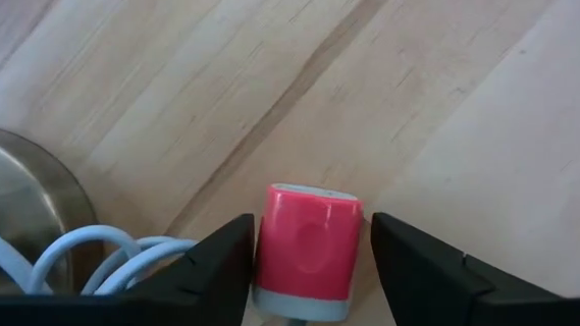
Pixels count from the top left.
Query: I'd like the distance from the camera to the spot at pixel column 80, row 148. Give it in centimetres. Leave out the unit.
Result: 11.6
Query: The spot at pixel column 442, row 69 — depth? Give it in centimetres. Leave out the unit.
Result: 11.5
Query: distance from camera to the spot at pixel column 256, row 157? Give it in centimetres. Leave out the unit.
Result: 11.6
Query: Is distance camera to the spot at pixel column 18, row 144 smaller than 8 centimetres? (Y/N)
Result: N
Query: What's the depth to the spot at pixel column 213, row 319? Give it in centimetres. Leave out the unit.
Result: 6.4
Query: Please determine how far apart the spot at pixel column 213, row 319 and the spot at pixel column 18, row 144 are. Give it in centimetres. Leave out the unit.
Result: 9.4
